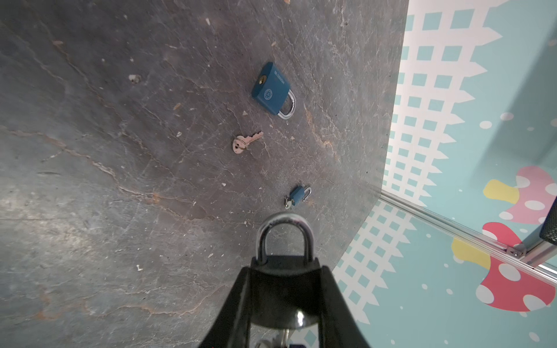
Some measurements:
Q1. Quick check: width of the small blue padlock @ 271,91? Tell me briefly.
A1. The physical width of the small blue padlock @ 271,91 comes out to 3.9cm.

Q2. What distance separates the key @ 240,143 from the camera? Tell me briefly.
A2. The range from the camera to the key @ 240,143 is 21.1cm.

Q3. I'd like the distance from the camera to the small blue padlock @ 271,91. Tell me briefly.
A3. The small blue padlock @ 271,91 is at a depth of 20.2cm.

